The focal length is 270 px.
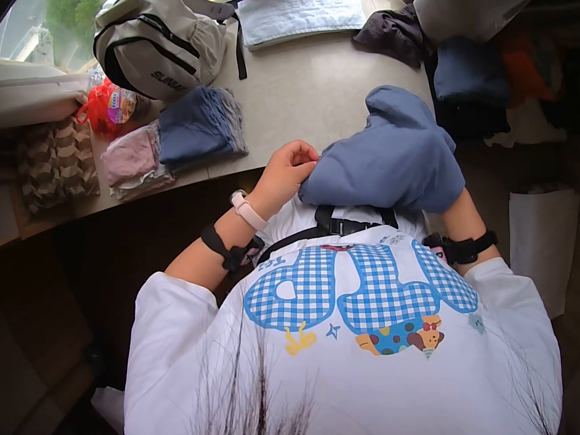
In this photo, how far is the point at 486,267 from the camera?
11.39 inches

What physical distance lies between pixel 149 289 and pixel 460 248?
0.418 meters

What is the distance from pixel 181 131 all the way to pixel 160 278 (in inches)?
23.00

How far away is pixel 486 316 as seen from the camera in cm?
19.2

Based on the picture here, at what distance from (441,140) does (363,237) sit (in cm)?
15.9

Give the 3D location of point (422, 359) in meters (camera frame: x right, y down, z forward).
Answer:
(0.094, 0.103, 0.155)

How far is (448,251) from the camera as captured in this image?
350 millimetres

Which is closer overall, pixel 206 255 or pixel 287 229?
pixel 206 255

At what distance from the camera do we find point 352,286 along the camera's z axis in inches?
8.22

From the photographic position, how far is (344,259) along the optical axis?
236mm

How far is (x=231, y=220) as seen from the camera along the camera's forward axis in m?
0.331

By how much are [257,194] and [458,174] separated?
26.5 centimetres

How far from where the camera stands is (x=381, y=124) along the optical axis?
36.5 cm

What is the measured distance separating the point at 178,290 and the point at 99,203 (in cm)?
95.7

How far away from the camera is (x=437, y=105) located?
66.3 centimetres

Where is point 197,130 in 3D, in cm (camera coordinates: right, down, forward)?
(-27.3, -25.3, 71.3)

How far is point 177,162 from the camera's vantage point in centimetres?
76.9

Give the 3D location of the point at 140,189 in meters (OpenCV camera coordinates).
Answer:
(-0.525, -0.099, 0.819)

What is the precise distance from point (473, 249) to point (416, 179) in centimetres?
13.9
